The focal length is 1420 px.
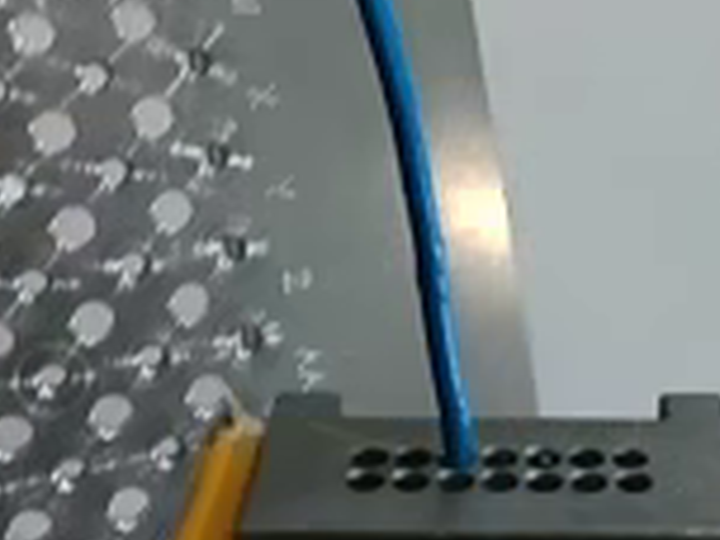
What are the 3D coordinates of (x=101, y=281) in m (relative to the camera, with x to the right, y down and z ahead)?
(-0.052, 0.002, 0.294)

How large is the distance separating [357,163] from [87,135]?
0.055 meters

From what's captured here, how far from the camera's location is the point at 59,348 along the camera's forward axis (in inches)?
11.55

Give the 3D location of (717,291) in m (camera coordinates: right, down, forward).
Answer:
(0.088, 0.005, 0.346)

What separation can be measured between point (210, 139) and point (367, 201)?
3.5cm

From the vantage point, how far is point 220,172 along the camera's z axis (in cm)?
29.8

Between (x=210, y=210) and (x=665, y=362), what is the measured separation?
12.1 centimetres

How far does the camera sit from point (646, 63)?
340mm

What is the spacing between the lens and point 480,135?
1.015 feet

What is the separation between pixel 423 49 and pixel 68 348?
0.097 meters

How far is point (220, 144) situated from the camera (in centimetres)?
29.8

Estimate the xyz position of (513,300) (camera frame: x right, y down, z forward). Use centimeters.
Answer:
(3.4, 0.7, 31.4)

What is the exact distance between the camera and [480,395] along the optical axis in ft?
1.027

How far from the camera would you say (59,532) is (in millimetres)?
295

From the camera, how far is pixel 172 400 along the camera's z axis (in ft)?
0.980

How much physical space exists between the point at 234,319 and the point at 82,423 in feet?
0.120

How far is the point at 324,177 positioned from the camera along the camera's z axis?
0.994ft
